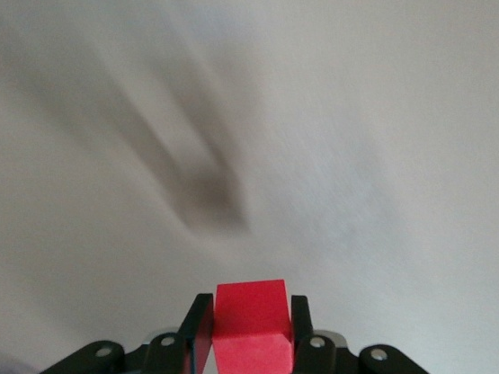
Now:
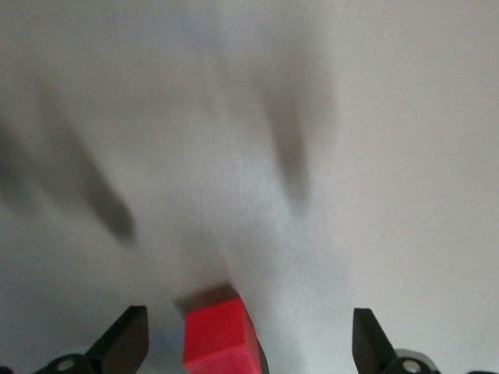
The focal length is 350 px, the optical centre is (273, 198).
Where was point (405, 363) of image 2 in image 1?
on the gripper
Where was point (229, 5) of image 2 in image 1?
[305, 272]
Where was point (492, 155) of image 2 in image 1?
[492, 287]
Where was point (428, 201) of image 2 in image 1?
[455, 320]
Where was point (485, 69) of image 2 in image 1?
[466, 252]
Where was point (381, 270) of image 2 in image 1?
[435, 361]
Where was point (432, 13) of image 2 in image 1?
[420, 241]
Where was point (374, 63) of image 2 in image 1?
[392, 270]
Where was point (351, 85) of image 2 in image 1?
[382, 282]
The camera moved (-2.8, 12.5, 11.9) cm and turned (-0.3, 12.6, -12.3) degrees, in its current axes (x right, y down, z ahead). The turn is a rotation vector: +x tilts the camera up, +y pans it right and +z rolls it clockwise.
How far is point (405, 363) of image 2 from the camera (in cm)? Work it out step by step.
Same point in image 1: it moves with the camera, so can't triangulate
Depth ≈ 10.6 cm
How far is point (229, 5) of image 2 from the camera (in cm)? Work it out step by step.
Same point in image 1: (305, 272)
Lens distortion: small
With the camera's turn undone = (305, 272) rotated by (0.3, -12.6, 12.3) degrees = (212, 268)
Parallax in y = 268 − 5 = 263 px
Pixels from centre = 268 − 198 = 70 px
Depth = (focal length × move down − pixels from centre × move ahead) / parallax = (350 × 12.5 − 70 × 11.9) / 263 = (4375 − 833) / 263 = 3542 / 263 = 13.5 cm
